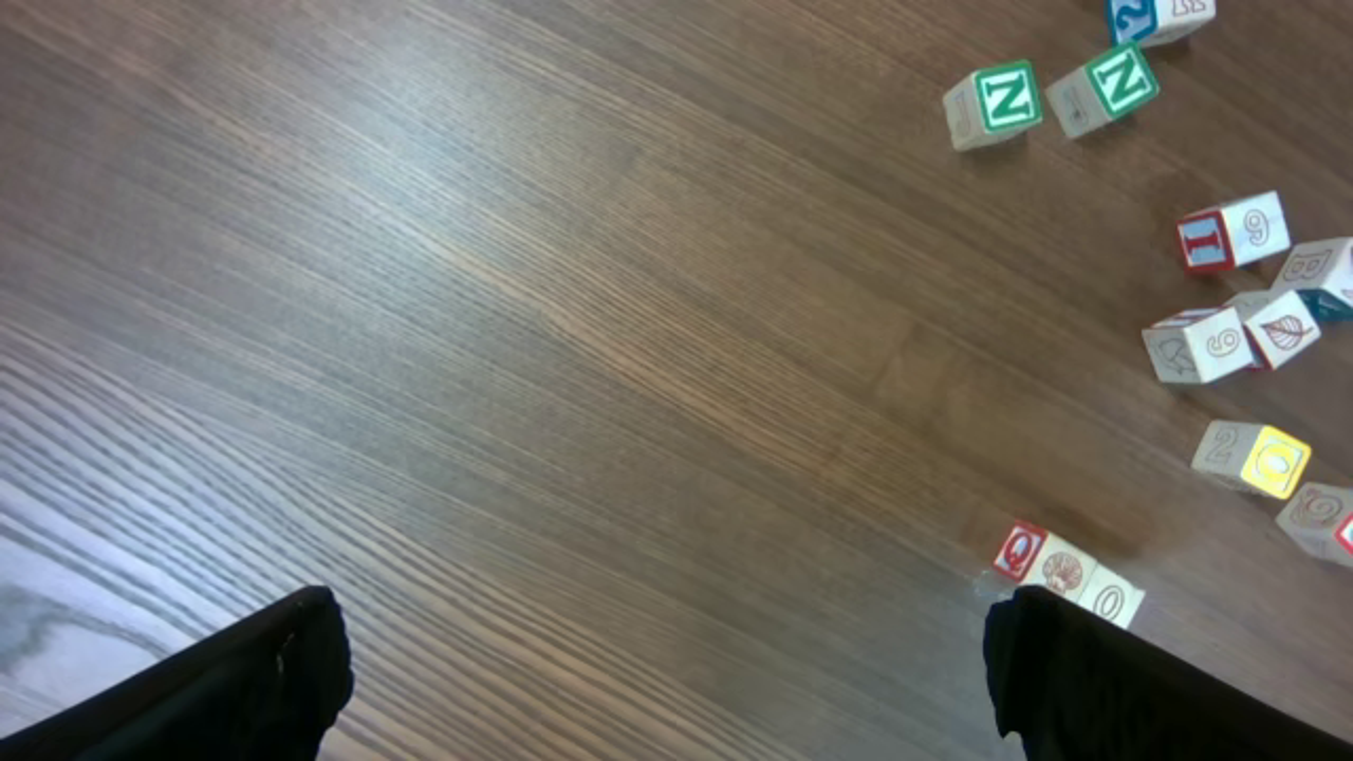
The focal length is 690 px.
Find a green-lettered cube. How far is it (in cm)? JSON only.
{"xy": [994, 106], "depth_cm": 32.1}
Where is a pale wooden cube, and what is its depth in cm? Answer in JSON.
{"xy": [1248, 455], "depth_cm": 33.8}
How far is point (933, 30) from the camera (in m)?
0.348
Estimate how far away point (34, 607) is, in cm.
32.1
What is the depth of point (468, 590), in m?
0.337
